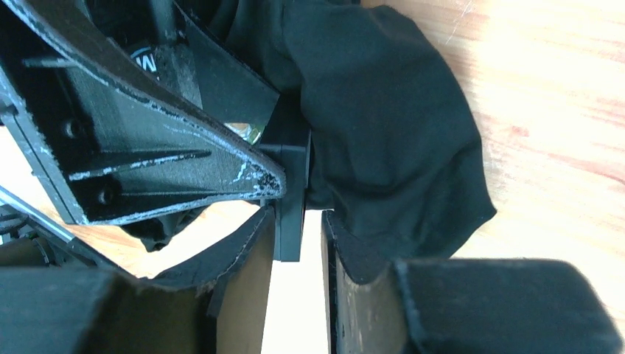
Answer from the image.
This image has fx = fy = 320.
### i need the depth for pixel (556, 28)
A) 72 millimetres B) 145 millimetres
B)

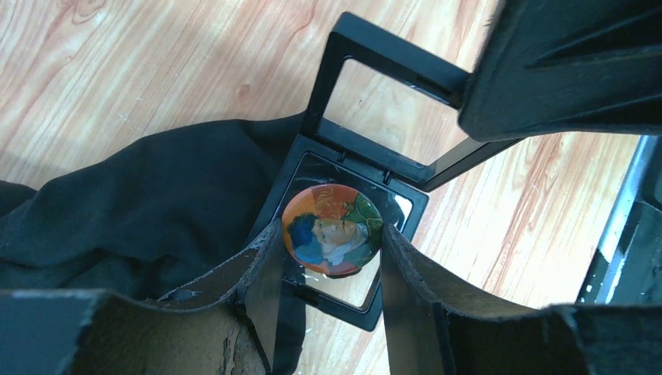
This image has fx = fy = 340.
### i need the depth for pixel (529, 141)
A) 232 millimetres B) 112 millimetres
A)

